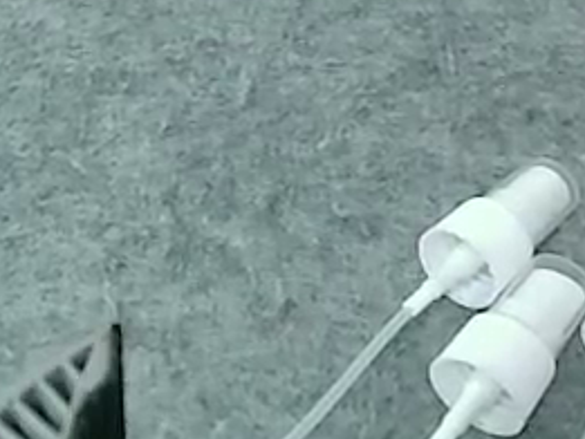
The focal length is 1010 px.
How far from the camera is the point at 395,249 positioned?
24.5 cm

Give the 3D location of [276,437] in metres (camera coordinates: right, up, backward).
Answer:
(-0.003, -0.047, -0.217)

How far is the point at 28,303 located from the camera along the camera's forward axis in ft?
0.781

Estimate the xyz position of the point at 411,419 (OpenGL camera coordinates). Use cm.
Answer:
(2.5, -4.2, -21.3)

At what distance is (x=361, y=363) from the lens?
0.227 meters

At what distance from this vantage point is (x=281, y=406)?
0.728ft

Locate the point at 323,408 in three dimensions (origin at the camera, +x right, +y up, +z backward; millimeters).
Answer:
(7, -41, -221)

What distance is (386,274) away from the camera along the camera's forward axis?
24.0cm

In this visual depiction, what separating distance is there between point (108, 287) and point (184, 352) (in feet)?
0.095

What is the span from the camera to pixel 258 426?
0.718 ft

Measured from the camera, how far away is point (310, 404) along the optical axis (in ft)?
0.729

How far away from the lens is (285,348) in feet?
0.757

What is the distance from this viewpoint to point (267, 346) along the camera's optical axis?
0.757 feet
